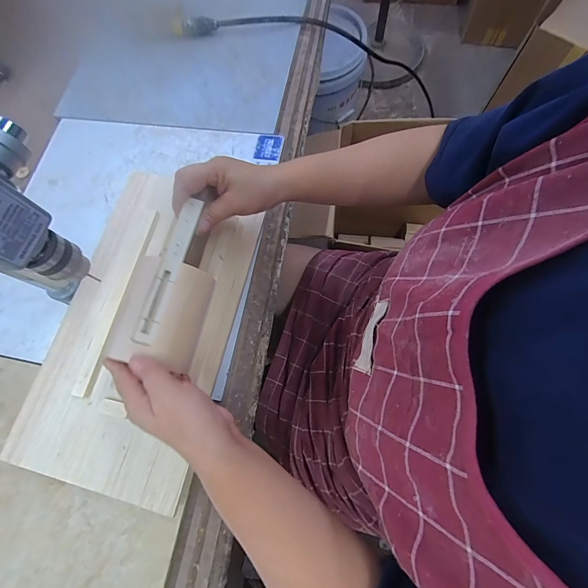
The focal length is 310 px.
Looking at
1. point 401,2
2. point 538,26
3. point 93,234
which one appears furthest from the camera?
point 401,2

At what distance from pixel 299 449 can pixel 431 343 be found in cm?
32.4

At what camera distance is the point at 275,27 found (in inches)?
21.72

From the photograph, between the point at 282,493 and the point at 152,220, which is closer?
the point at 282,493

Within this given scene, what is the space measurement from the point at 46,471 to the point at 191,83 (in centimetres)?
60.2

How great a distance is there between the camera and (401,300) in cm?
23.4

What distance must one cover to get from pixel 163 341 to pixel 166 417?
0.242 ft

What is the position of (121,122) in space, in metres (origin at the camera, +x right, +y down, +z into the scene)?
(-0.291, -0.289, 0.522)

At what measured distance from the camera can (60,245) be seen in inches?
9.37

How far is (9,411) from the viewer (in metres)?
0.380

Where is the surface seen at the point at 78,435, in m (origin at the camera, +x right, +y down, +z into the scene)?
(-0.238, 0.156, 0.342)

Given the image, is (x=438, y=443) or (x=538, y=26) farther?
(x=538, y=26)

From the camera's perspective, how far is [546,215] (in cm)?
16.9

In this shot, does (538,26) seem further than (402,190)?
Yes

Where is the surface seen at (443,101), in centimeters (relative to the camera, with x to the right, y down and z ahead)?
(65.0, -83.6, 134.3)

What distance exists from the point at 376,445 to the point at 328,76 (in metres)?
1.042

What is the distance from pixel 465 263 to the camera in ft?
0.665

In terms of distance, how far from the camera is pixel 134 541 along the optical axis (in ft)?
1.072

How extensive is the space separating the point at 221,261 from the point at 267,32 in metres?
0.458

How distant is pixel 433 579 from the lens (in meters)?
0.158

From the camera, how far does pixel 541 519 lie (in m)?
0.123

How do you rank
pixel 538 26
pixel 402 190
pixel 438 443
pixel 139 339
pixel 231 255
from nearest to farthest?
pixel 438 443 < pixel 139 339 < pixel 402 190 < pixel 231 255 < pixel 538 26

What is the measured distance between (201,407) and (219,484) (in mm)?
56
